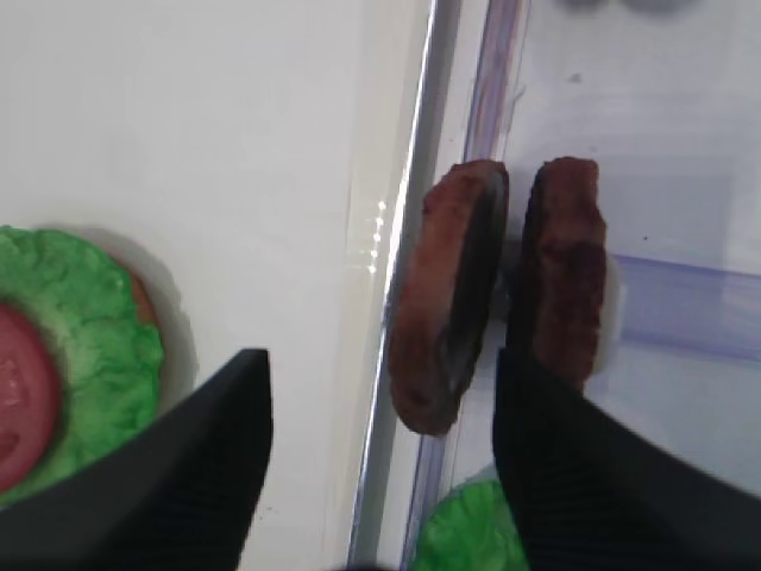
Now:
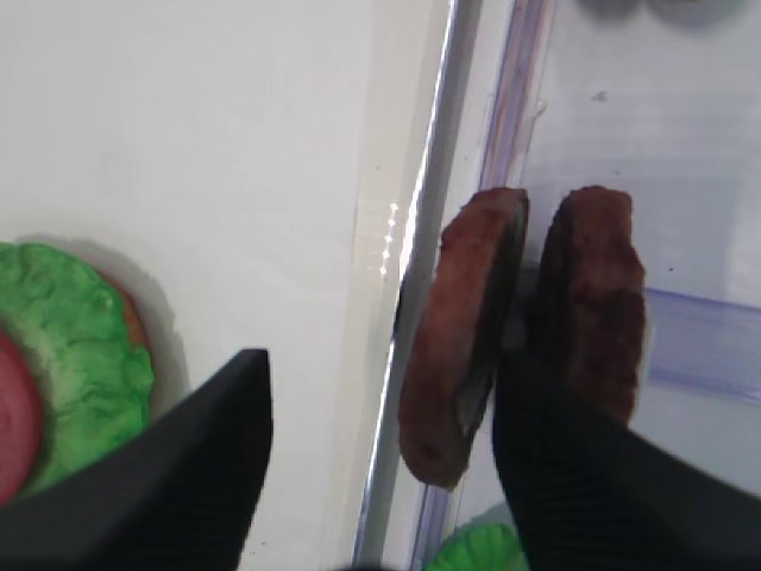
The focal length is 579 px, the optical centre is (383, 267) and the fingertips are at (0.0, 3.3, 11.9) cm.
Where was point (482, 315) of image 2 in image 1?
[461, 271]
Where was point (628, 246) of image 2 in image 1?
[592, 206]
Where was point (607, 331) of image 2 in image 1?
[571, 277]
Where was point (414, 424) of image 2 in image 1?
[402, 372]
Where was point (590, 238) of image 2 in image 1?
[558, 199]
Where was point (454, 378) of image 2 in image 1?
[437, 327]
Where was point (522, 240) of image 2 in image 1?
[504, 214]
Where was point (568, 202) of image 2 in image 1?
[542, 173]
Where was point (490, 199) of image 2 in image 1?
[468, 168]
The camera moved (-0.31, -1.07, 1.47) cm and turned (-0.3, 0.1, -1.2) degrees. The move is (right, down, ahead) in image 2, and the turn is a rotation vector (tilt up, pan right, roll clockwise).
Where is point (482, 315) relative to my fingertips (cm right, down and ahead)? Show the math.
In image 1: (461, 271)
Lens distortion: small
With the camera's turn undone = (461, 271) rotated by (0.3, -0.1, 1.2) degrees = (460, 270)
Shift in y = 270 - 315 = -45 px
Pixels from centre = 270 - 267 = 3 px
Depth = (focal length · move down - pixels from centre · move ahead) / shift = (579 · (-1.07) - 3 · 1.47) / (-45) = (-619.53 - 4.41) / (-45) = -623.94 / (-45) = 13.9 cm
Right of the camera = (x - centre x) · depth / focal length = (482 - 383) · 13.9 / 579 = 2.4 cm
Down from the camera = (y - centre y) · depth / focal length = (315 - 267) · 13.9 / 579 = 1.2 cm
From the fingertips = (right, down, depth) - fingertips = (2.4, 1.2, 13.9) - (0.0, 3.3, 11.9) = (2.4, -2.1, 2.0) cm
Between the fingers? no
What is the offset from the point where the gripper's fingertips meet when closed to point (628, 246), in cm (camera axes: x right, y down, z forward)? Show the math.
In image 1: (592, 206)
Lens distortion: small
With the camera's turn undone = (592, 206) rotated by (0.3, -0.1, 1.2) degrees = (592, 207)
Shift in y = 207 - 246 = -39 px
Pixels from centre = 207 - 267 = -60 px
Depth = (focal length · move down - pixels from centre · move ahead) / shift = (579 · (-1.07) - (-60) · 1.47) / (-39) = (-619.53 - (-88.2)) / (-39) = -531.33 / (-39) = 13.6 cm
Right of the camera = (x - centre x) · depth / focal length = (628 - 383) · 13.6 / 579 = 5.8 cm
Down from the camera = (y - centre y) · depth / focal length = (246 - 267) · 13.6 / 579 = -0.5 cm
From the fingertips = (right, down, depth) - fingertips = (5.8, -0.5, 13.6) - (0.0, 3.3, 11.9) = (5.8, -3.8, 1.7) cm
Between the fingers? no
